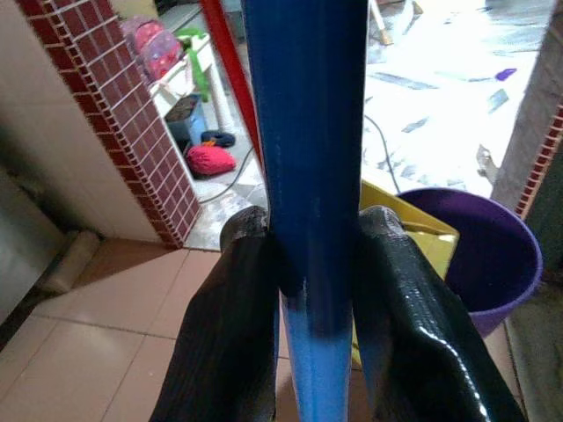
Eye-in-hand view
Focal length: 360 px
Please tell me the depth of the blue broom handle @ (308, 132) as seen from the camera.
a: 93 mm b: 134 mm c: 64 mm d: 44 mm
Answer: c
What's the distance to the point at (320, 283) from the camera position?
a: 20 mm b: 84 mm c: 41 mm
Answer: b
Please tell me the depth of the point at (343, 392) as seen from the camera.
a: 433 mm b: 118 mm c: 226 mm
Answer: b
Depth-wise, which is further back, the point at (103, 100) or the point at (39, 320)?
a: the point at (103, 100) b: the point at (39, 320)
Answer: b
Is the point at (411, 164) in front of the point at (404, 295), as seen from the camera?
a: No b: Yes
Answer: a
